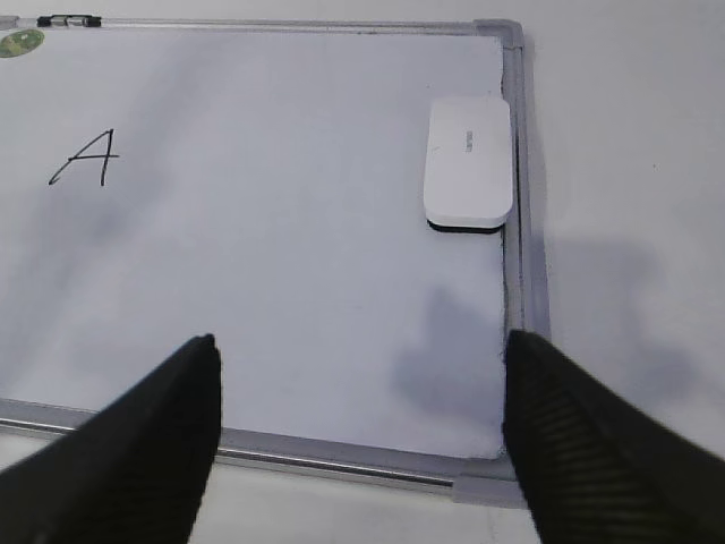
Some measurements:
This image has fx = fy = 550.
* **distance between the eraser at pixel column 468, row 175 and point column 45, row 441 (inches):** 12.8
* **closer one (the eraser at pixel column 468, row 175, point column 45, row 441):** point column 45, row 441
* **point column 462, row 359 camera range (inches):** 13.4
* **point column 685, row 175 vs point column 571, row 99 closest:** point column 685, row 175
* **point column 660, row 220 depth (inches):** 16.0
